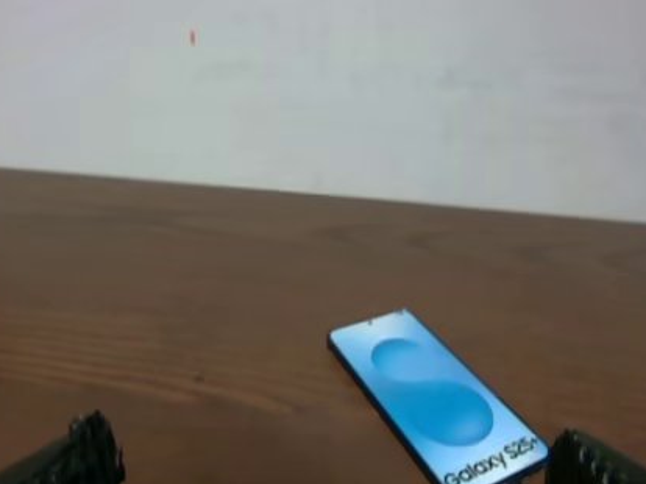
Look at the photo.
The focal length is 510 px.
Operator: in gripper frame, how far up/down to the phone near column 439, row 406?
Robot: 143 mm down
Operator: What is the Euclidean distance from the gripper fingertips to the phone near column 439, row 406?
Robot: 242 mm
